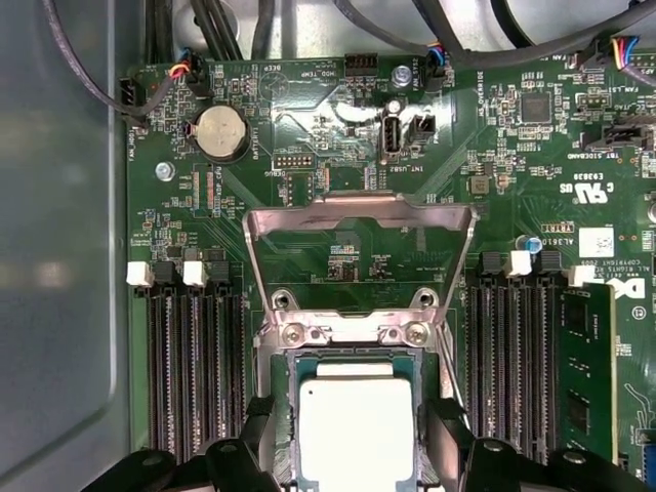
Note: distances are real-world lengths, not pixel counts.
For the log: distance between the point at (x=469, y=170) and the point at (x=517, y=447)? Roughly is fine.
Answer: ~11 cm
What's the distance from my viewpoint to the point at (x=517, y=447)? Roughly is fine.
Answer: ~15 cm
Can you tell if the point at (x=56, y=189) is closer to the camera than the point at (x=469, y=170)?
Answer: yes
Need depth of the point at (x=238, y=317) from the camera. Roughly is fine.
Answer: ~16 cm
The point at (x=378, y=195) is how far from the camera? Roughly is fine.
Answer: ~16 cm
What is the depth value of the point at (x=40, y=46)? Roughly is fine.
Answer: ~12 cm
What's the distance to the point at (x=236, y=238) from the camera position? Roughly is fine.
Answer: ~16 cm
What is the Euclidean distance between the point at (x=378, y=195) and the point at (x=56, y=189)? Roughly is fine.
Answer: ~11 cm
